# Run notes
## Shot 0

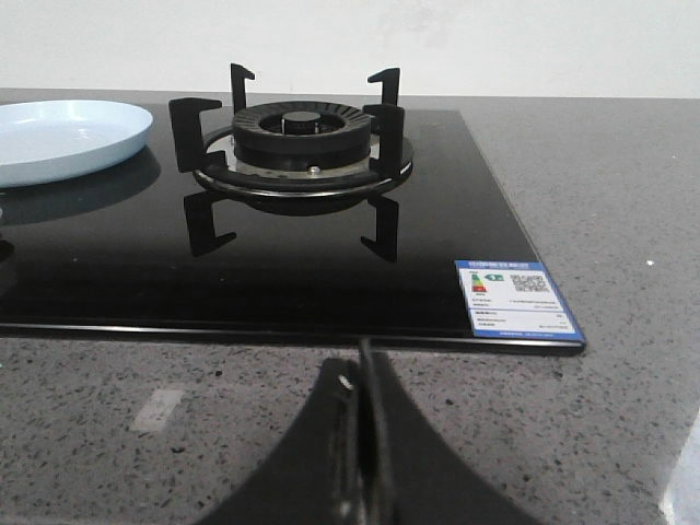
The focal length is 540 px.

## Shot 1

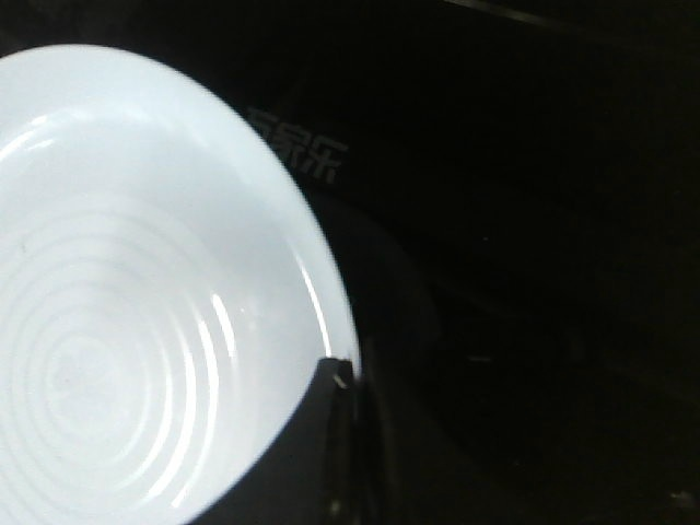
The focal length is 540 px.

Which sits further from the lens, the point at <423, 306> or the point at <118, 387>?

point at <423, 306>

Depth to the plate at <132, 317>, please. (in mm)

136

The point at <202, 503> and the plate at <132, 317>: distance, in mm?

48

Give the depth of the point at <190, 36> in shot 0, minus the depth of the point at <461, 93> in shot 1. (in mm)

485

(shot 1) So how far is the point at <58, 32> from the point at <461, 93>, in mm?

185

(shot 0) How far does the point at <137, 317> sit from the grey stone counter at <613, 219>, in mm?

300

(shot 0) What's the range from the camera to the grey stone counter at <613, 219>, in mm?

361

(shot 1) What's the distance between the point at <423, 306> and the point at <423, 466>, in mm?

105

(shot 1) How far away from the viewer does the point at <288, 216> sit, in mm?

122

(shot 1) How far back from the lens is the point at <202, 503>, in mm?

128

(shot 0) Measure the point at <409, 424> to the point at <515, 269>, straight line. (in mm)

217

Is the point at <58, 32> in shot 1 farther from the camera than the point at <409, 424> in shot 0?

Yep

